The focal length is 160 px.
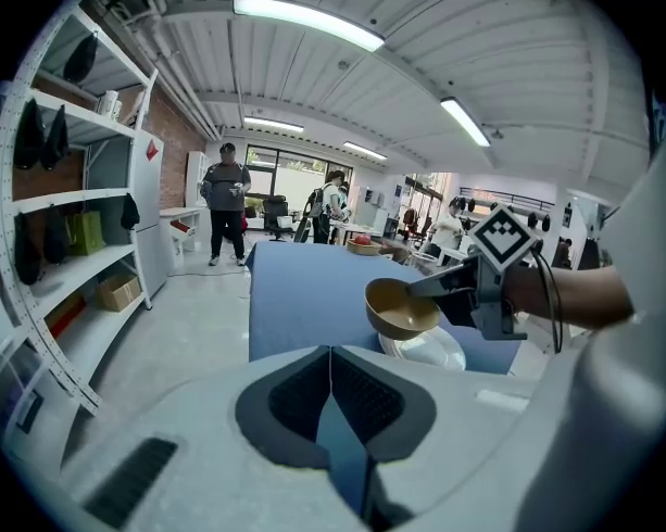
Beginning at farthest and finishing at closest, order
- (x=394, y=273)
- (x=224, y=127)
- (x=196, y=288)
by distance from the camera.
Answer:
(x=224, y=127)
(x=196, y=288)
(x=394, y=273)

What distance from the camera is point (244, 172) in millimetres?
1857

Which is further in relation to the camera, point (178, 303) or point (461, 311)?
point (178, 303)

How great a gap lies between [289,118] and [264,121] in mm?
853

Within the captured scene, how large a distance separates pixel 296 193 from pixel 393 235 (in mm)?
4087

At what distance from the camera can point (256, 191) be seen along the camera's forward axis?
14.743 ft

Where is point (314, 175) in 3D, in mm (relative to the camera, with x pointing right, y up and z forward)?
(-588, 2944, 4906)

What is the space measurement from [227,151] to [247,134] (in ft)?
10.20

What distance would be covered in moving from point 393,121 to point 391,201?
3682 mm

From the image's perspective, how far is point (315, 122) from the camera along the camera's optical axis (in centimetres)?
303.4

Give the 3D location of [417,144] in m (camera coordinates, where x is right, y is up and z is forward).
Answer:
(2.018, 2.874, 3.137)

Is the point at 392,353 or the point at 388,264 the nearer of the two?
the point at 392,353

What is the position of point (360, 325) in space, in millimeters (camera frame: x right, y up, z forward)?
(49, -106, 281)

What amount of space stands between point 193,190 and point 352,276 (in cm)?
397.8

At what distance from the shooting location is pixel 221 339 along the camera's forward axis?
3.360ft

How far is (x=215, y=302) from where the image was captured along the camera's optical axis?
137.8 cm

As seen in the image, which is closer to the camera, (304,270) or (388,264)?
(304,270)

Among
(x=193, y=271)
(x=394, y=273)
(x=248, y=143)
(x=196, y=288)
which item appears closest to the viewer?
(x=394, y=273)

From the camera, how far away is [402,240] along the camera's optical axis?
6.42 meters

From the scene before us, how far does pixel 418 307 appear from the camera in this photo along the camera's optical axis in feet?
0.81

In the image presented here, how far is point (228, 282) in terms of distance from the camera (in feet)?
5.71

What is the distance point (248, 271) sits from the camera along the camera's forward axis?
2090 mm

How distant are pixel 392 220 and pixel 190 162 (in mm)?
6512
